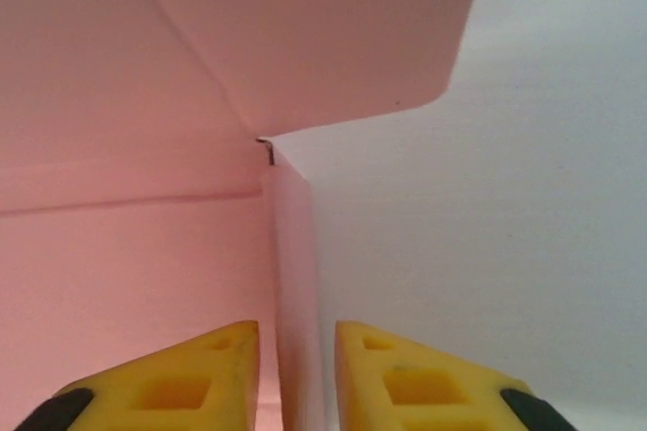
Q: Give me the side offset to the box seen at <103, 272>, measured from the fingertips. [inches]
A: left: 2.4 in
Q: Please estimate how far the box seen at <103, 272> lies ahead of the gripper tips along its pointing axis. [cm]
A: approximately 3.8 cm
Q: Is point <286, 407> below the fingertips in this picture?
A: yes
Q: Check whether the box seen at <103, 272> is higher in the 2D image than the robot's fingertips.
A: yes
